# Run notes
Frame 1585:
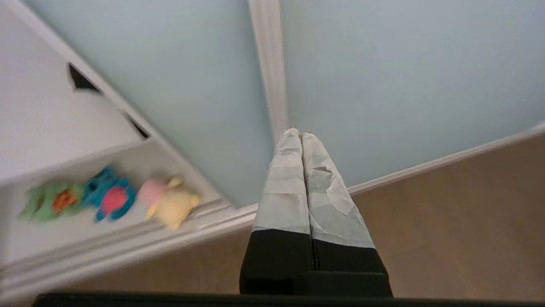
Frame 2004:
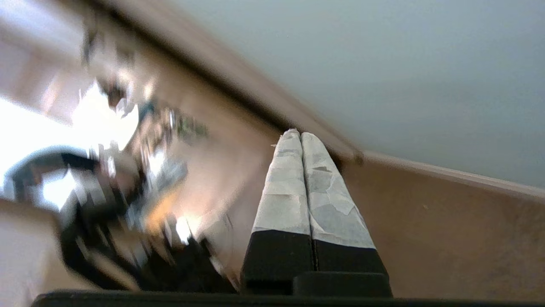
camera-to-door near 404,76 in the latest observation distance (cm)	49
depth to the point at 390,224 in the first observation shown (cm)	96
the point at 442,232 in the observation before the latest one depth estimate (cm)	95
